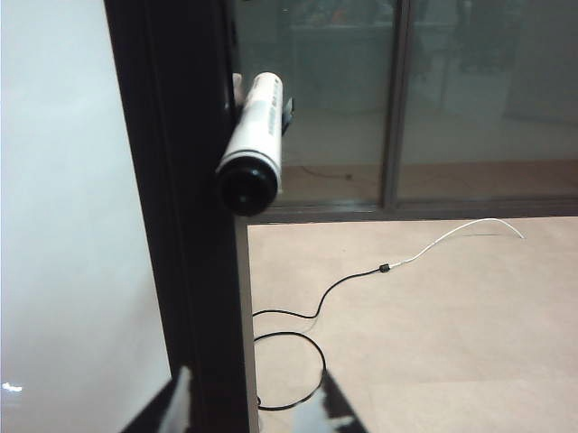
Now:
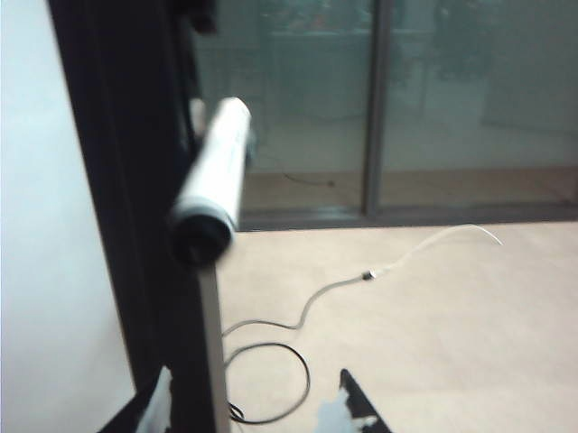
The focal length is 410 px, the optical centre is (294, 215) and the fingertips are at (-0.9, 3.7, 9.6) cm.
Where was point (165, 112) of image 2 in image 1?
[210, 75]
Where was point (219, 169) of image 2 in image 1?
[263, 128]
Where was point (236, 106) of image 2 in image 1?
[271, 79]
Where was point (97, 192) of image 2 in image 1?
[141, 155]
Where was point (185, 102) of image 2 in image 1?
[228, 66]
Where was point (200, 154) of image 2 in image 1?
[242, 118]
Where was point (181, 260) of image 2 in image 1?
[230, 206]
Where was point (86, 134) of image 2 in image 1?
[131, 99]
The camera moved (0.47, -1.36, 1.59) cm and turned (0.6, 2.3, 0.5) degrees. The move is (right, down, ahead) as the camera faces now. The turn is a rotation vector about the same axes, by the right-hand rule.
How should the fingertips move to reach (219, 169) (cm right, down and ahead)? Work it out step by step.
Match in image 1: (263, 128)
Lens distortion: small
Corrected for the turn = (263, 128) rotated by (-0.6, -2.3, -0.5) degrees = (246, 132)
Disparity in y = 132 - 169 = -37 px
Pixels from centre = 132 - 215 = -83 px
Depth = (focal length · move down - pixels from centre · move ahead) / disparity = (410 · (-1.36) - (-83) · 1.59) / (-37) = (-557.6 - (-131.97)) / (-37) = -425.63 / (-37) = 11.5 cm
Right of the camera = (x - centre x) · depth / focal length = (219 - 294) · 11.5 / 410 = -2.1 cm
Down from the camera = (y - centre y) · depth / focal length = (169 - 215) · 11.5 / 410 = -1.3 cm
Offset = (right, down, depth) - fingertips = (-2.1, -1.3, 11.5) - (-0.9, 3.7, 9.6) = (-1.2, -5.0, 1.9) cm
Between the fingers? no
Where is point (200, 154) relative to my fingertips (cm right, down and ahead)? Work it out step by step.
Match in image 1: (242, 118)
Lens distortion: small
Corrected for the turn = (242, 118) rotated by (-0.6, -2.3, -0.5) degrees = (224, 122)
Disparity in y = 122 - 154 = -32 px
Pixels from centre = 122 - 215 = -93 px
Depth = (focal length · move down - pixels from centre · move ahead) / disparity = (410 · (-1.36) - (-93) · 1.59) / (-32) = (-557.6 - (-147.87)) / (-32) = -409.73 / (-32) = 12.8 cm
Right of the camera = (x - centre x) · depth / focal length = (200 - 294) · 12.8 / 410 = -2.9 cm
Down from the camera = (y - centre y) · depth / focal length = (154 - 215) · 12.8 / 410 = -1.9 cm
Offset = (right, down, depth) - fingertips = (-2.9, -1.9, 12.8) - (-0.9, 3.7, 9.6) = (-2.0, -5.6, 3.2) cm
Between the fingers? no
